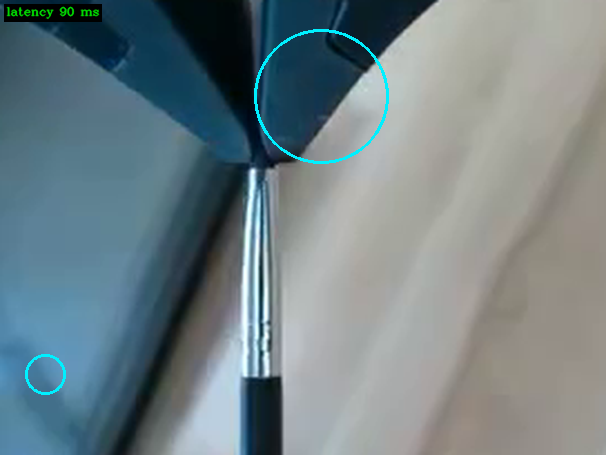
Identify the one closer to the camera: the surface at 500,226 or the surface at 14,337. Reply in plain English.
That would be the surface at 500,226.
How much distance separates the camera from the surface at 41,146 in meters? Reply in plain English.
Around 2.044 metres.
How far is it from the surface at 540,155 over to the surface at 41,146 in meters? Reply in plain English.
Looks like 1.988 metres.
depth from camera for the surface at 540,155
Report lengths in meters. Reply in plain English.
I'd estimate 0.238 metres.
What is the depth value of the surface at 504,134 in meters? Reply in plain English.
That's 0.247 metres.
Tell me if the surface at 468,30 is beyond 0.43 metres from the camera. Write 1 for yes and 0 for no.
0
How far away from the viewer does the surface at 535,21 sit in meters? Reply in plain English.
Looks like 0.247 metres.
